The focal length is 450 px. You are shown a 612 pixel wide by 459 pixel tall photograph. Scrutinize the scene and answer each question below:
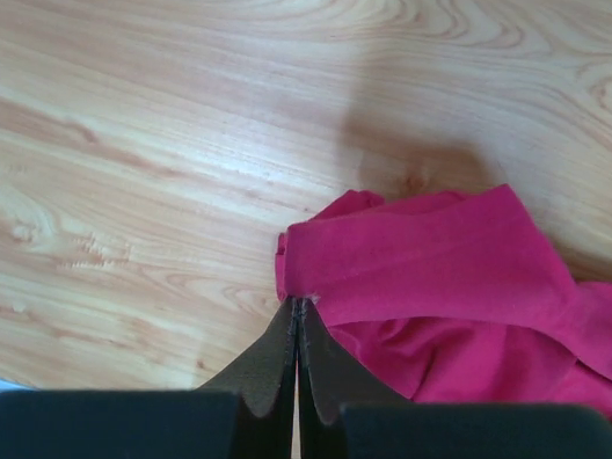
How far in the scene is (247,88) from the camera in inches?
10.55

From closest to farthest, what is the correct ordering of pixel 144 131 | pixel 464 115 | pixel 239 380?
pixel 239 380
pixel 464 115
pixel 144 131

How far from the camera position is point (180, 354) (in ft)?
1.20

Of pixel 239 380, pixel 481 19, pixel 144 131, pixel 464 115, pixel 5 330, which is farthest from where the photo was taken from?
pixel 5 330

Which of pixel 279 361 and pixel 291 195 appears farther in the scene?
pixel 291 195

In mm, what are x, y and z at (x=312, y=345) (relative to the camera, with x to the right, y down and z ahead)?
(1, 26, 100)

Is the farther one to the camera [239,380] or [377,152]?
[377,152]

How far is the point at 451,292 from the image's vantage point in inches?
8.81

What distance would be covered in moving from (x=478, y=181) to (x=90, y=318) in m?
0.31

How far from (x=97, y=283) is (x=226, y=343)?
109mm

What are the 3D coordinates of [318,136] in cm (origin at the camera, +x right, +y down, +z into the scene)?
(0.7, -5.6, 27.7)

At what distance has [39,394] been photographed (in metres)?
0.03

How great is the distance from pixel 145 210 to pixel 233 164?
7.3 cm

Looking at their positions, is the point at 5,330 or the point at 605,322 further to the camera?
the point at 5,330

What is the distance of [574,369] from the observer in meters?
0.30

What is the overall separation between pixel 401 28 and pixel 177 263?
0.21 meters

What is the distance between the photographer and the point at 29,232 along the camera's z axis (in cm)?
32.7

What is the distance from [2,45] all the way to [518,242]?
31.8 centimetres

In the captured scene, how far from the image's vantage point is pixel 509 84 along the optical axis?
0.833ft

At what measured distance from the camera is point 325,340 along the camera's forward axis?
105mm

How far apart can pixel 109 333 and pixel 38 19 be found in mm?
231

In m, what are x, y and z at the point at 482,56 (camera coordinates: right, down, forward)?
(0.096, -0.094, 0.249)

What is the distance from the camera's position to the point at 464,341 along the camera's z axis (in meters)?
0.29
